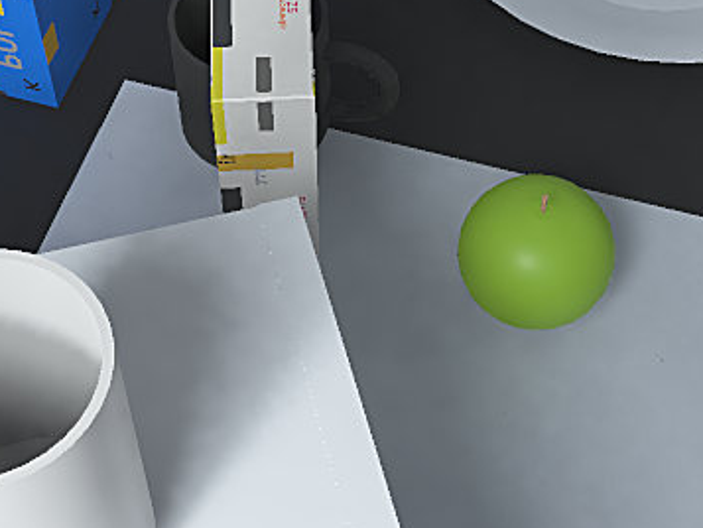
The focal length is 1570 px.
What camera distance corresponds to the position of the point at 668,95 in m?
0.81

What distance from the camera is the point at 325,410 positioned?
0.51 m

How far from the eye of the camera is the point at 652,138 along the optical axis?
0.80m

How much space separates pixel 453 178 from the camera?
0.78 meters

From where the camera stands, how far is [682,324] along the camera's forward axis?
736 mm

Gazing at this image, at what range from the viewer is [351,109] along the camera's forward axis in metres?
0.78

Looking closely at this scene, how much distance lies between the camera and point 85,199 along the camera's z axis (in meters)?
0.77
